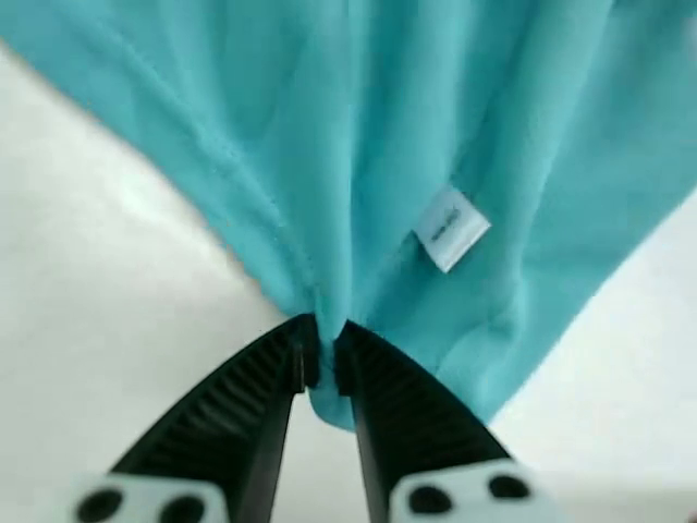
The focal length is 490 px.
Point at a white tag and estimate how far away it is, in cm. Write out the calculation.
Position in the image: (452, 229)
Opposite edges: (425, 250), (471, 204)
Apparent size = √((471 − 425)² + (250 − 204)²) = 65 px
True size ≈ 1.7 cm
Depth = focal length × true size ÷ apparent size = 490 × 1.7 ÷ 65 = 12.8 cm
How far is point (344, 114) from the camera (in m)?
0.12
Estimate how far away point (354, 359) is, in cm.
11.9
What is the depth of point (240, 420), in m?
0.09
